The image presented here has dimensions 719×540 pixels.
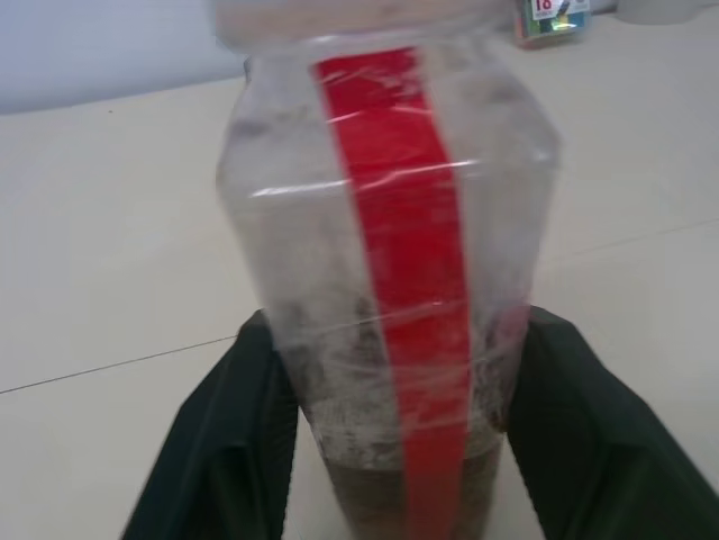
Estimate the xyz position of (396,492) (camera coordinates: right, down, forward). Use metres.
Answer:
(0.006, 0.037, 0.075)

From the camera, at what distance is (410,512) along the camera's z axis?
77 millimetres

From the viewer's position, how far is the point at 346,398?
66mm

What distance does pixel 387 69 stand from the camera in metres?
0.065

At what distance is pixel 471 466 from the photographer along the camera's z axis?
2.90 inches

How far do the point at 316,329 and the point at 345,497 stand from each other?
3.9cm

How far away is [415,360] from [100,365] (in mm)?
197

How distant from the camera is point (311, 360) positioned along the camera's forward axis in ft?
0.213

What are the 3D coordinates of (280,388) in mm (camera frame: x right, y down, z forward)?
(-12, 18, 67)

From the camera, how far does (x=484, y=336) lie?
0.062m

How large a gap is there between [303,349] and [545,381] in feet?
0.119

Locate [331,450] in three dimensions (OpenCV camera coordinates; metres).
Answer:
(-0.005, 0.029, 0.073)

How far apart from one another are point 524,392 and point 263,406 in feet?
0.134

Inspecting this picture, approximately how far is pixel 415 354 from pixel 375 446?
0.062 ft

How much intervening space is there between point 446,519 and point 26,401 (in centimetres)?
20.1

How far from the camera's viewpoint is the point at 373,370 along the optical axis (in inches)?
2.46

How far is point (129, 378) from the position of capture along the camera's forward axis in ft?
0.652

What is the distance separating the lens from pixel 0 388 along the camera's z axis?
202 mm
